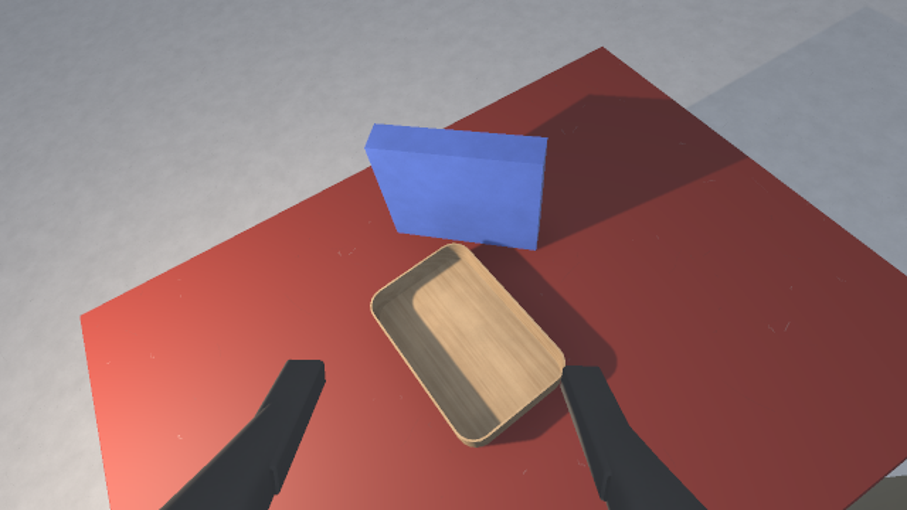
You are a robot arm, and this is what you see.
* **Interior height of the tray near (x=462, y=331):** 33mm
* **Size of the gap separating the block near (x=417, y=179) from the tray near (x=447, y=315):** 24mm
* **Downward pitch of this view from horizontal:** 59°
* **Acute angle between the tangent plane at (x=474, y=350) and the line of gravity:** 90°
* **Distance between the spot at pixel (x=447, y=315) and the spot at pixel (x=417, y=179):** 153mm
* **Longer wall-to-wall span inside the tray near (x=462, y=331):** 185mm
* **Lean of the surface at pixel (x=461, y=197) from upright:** 0°
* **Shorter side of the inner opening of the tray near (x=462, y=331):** 123mm
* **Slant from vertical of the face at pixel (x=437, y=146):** 89°
